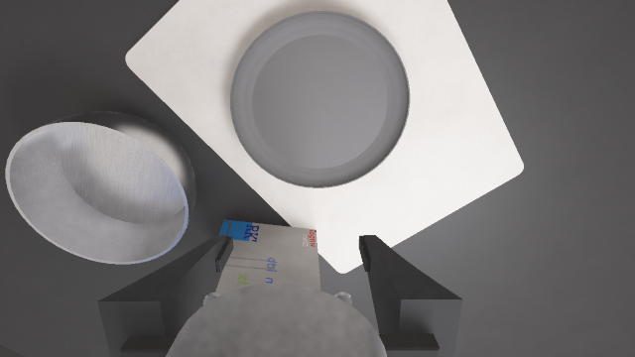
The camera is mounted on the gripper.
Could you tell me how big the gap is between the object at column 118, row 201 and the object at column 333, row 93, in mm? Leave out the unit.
50

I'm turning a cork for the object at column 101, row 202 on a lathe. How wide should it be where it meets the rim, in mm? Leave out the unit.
134

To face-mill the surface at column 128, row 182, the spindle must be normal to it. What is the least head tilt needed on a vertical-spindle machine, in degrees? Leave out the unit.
0

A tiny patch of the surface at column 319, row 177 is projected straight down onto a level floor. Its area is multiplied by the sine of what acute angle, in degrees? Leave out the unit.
66

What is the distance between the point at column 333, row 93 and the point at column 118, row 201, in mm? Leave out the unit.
240

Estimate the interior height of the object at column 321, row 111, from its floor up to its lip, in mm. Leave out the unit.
10

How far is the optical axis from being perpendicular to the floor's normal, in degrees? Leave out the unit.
61

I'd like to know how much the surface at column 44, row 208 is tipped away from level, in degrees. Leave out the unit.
85

